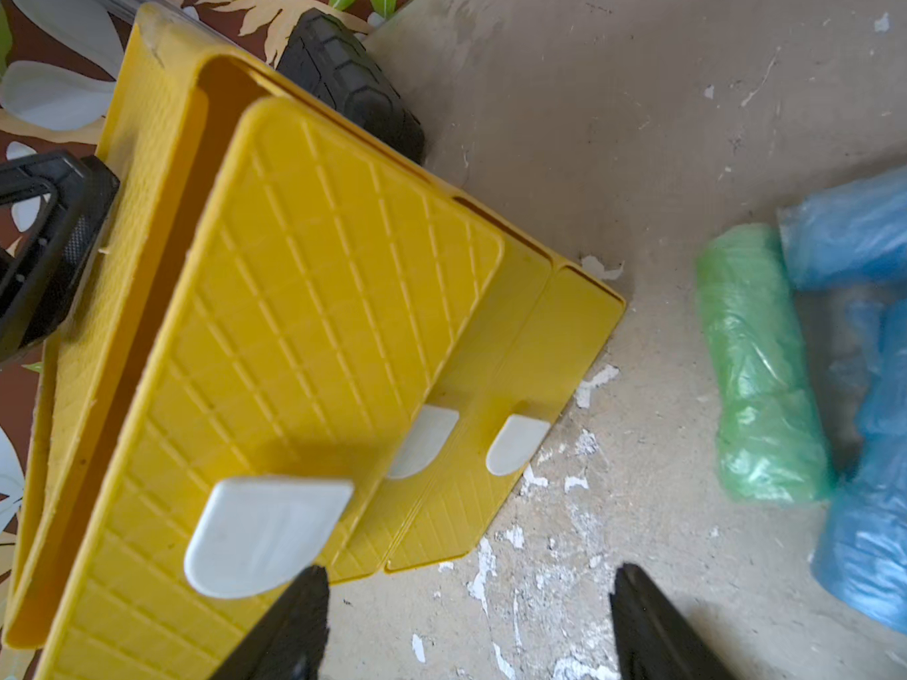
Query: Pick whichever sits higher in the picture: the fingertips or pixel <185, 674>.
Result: The fingertips
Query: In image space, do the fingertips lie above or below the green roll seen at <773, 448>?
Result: Below
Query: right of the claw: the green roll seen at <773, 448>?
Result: Yes
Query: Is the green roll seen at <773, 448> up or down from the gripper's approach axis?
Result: Down
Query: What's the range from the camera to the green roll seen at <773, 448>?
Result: 170 mm
